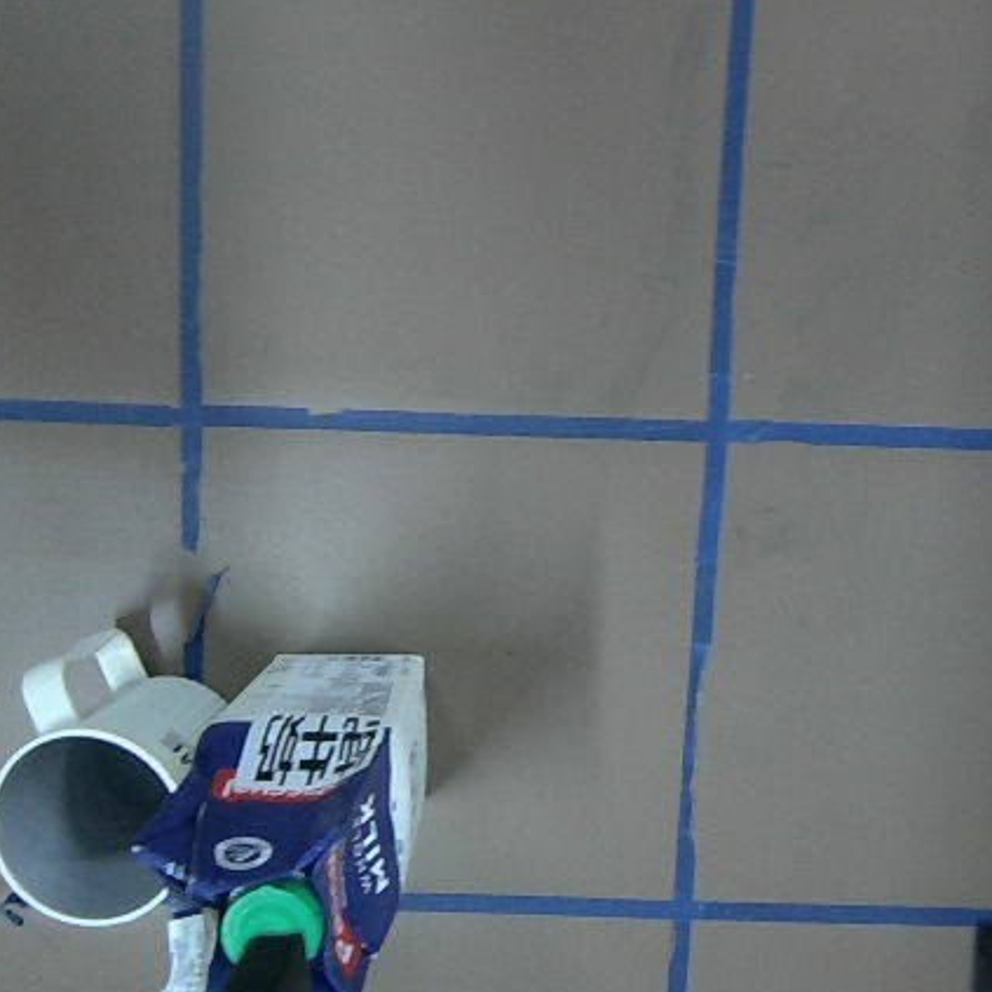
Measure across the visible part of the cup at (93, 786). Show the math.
Real span ≈ 12.1 cm
Endpoints: (54, 918), (135, 652)
Apparent span = √((135 - 54)² + (918 - 652)²) = 278 px
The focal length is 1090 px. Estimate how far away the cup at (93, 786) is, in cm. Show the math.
Distance = focal length · real span / apparent span = 1090 · 12.1 / 278 = 47.4 cm
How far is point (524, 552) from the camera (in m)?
0.52
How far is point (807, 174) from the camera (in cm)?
48.9
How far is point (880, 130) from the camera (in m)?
0.49
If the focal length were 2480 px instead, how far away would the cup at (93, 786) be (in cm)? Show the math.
Distance = focal length · real span / apparent span = 2480 · 12.1 / 278 = 107.9 cm
